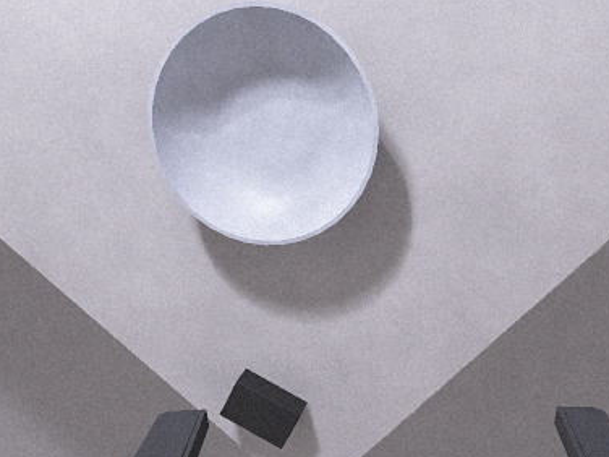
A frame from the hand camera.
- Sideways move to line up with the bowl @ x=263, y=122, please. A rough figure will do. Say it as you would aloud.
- left seven centimetres
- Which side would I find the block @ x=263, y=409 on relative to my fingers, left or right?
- left
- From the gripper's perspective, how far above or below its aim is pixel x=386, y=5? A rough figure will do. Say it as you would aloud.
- up six centimetres
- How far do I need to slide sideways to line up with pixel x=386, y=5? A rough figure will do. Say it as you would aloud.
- right one centimetre
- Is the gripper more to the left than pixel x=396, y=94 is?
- yes
